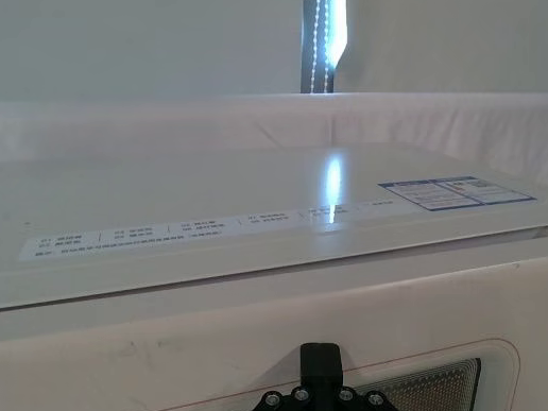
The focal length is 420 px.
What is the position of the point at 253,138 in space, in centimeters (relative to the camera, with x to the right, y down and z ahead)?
(-2.4, -7.8, 49.6)

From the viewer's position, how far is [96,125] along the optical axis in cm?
43.3

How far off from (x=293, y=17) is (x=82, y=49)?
0.34 m

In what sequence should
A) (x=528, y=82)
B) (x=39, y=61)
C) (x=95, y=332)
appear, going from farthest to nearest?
(x=528, y=82)
(x=39, y=61)
(x=95, y=332)

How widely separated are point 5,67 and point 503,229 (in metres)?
0.65

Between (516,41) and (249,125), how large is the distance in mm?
691

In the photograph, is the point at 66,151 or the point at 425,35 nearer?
the point at 66,151

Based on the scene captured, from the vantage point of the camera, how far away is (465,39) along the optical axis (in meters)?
0.81

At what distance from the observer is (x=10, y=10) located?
583 mm

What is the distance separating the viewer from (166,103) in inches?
17.97

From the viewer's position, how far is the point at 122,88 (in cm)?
65.8

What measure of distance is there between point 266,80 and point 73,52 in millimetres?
296

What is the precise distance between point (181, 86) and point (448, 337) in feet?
1.97

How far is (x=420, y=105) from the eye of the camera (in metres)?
0.57

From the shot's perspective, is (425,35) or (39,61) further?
(425,35)

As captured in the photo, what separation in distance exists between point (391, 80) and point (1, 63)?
2.085ft

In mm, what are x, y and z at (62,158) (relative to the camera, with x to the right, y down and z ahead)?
(-206, -46, 419)

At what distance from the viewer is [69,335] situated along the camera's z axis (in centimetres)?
15.8

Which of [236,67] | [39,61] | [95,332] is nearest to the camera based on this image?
[95,332]

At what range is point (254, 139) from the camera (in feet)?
1.63

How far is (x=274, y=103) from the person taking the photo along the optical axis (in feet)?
1.65

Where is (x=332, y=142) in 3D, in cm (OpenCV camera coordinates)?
(7.5, -8.0, 53.4)

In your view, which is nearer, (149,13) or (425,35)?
(149,13)
